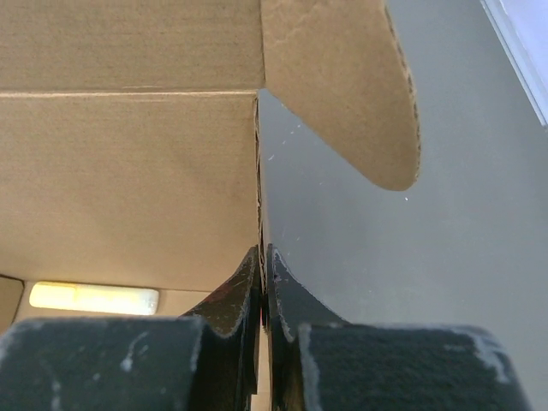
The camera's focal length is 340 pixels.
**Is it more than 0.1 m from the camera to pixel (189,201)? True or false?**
true

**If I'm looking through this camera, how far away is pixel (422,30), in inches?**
about 16.6 in

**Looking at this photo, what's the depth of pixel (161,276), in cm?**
about 26.7 cm

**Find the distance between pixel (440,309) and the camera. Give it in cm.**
about 30.4 cm

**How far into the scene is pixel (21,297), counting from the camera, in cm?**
about 31.3 cm

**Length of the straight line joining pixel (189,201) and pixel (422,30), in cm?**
about 41.0 cm

